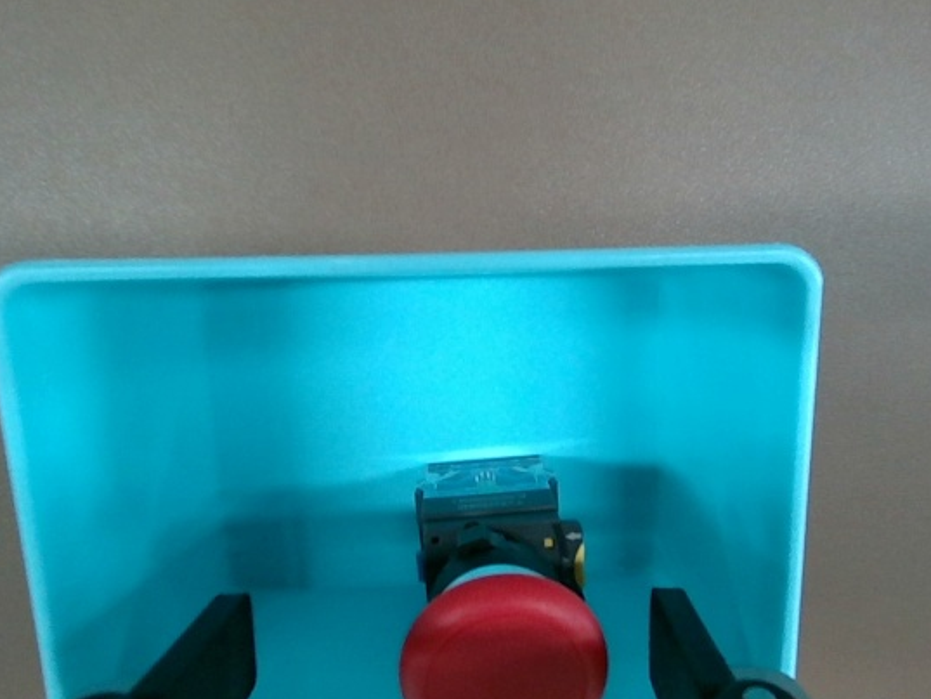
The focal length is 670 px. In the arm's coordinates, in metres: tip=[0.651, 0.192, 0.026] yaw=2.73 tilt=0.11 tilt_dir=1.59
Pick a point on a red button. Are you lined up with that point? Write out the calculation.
Red button: pixel (505, 666)
Spot straight below the gripper: (455, 606)
Gap right in the image ≈ 0.010 m
Gap up in the image ≈ 0.014 m, after correcting for the viewing angle (in raw pixels, the point is below the landing spot)
Image right, in the arm's axes = (cos(yaw), sin(yaw)) = (cos(2.73), sin(2.73)) = (-0.916, 0.400)
Image up, in the arm's axes = (-sin(yaw), cos(yaw)) = (-0.400, -0.916)
Move = gap right × image right + gap up × image up = 0.010 × (-0.916, 0.400) + 0.014 × (-0.400, -0.916) = (-0.015, -0.009) m
New position = tip + move = (0.651, 0.192) + (-0.015, -0.009) = (0.636, 0.183) m
Distance to move = √((-0.015)² + (-0.009)²) = 0.017 m
Lined up (within 0.02 m)? 0.017 < 0.02, so yes
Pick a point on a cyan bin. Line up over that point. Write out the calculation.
Cyan bin: pixel (182, 399)
Spot straight below the gripper: (455, 606)
Gap right in the image ≈ -0.069 m
Gap up in the image ≈ 0.048 m
Image right, in the arm's axes = (cos(yaw), sin(yaw)) = (cos(2.73), sin(2.73)) = (-0.916, 0.400)
Image up, in the arm's axes = (-sin(yaw), cos(yaw)) = (-0.400, -0.916)
Move = gap right × image right + gap up × image up = -0.069 × (-0.916, 0.400) + 0.048 × (-0.400, -0.916) = (0.044, -0.072) m
New position = tip + move = (0.651, 0.192) + (0.044, -0.072) = (0.695, 0.120) m
Distance to move = √(0.044² + (-0.072)²) = 0.084 m
Already lined up (within 0.02 m)? 0.084 ≥ 0.02, so no
